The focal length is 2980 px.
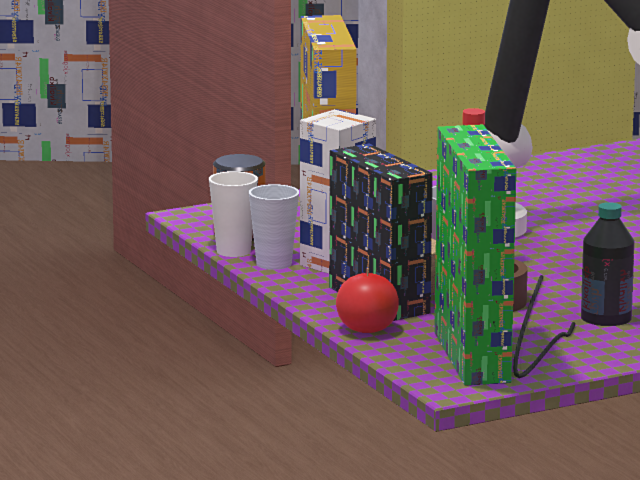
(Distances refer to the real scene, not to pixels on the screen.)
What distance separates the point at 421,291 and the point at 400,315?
0.042 metres

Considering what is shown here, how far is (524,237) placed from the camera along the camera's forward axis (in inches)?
166.53

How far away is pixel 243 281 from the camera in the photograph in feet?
13.315

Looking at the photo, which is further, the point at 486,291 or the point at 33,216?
the point at 33,216

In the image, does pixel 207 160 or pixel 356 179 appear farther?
pixel 207 160

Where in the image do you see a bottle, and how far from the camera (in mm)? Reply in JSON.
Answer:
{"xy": [607, 270], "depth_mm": 3859}

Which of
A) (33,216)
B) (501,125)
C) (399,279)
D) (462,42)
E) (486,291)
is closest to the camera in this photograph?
(486,291)

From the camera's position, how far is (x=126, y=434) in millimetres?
5674

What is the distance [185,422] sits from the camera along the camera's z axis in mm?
5733

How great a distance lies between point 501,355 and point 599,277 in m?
0.254

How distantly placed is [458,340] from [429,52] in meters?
2.162

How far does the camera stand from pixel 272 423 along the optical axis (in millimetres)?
5729

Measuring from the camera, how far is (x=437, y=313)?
3.829m

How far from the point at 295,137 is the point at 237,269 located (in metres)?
3.242

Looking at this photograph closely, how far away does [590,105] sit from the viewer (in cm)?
601.6

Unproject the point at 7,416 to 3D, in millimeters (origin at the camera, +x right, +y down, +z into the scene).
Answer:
(-605, 342, 5760)

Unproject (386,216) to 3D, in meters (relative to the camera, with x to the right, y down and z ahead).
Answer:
(0.086, -0.031, 3.862)

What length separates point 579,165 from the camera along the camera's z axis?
4.562 m
